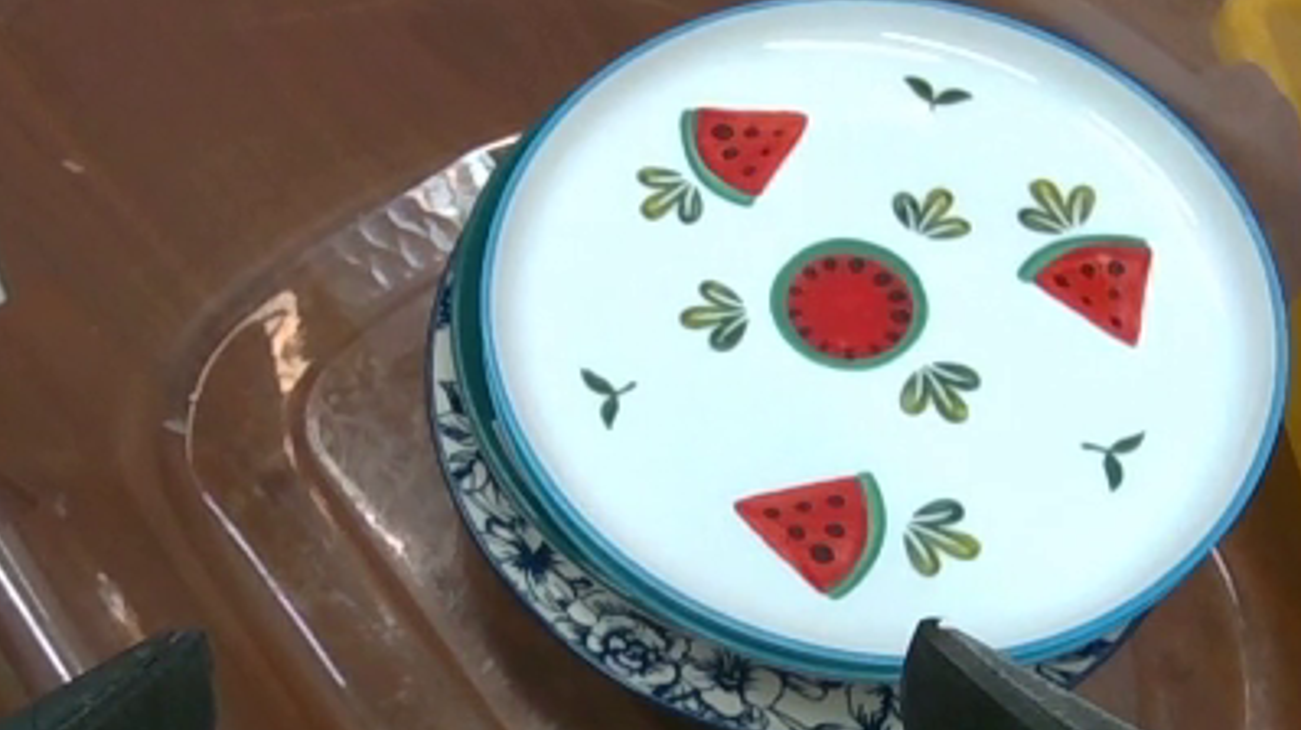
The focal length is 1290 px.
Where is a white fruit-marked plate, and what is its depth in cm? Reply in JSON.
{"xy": [885, 321], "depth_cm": 34.2}
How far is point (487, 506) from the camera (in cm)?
33.7
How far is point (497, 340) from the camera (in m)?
0.338
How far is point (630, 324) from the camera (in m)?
0.343
